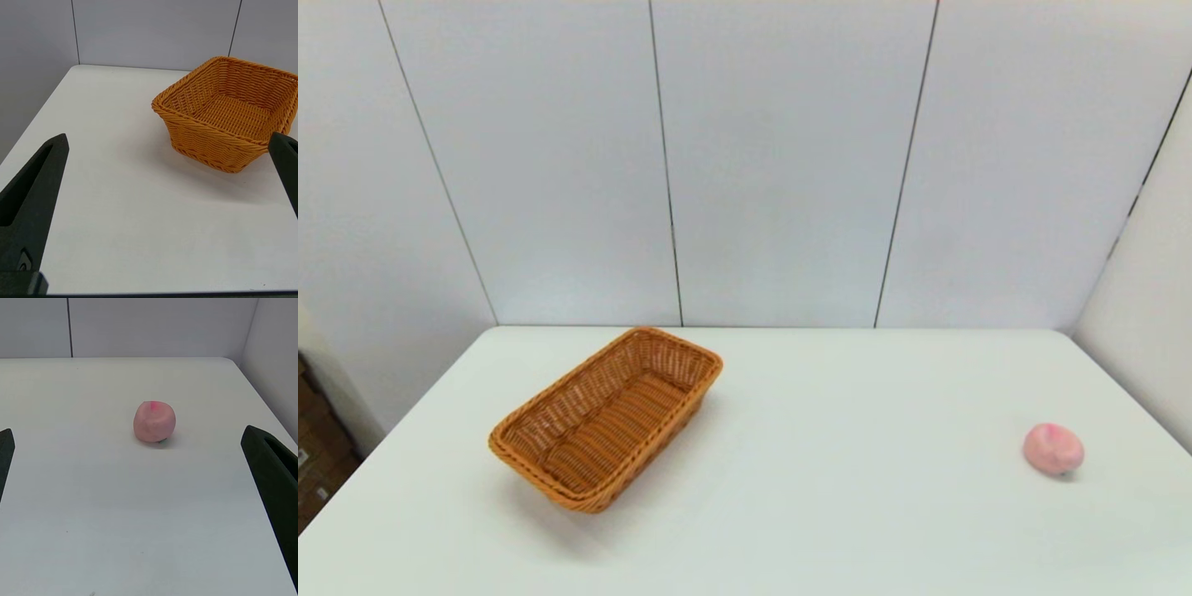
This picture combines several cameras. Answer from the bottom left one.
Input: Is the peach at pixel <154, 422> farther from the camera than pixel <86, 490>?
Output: Yes
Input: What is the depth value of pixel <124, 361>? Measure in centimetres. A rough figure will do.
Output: 65
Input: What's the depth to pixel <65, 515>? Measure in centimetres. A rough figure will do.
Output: 31
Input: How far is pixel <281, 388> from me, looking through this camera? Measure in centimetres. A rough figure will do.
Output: 56
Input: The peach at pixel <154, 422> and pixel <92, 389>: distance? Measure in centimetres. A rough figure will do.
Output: 20
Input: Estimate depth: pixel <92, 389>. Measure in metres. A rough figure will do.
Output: 0.55
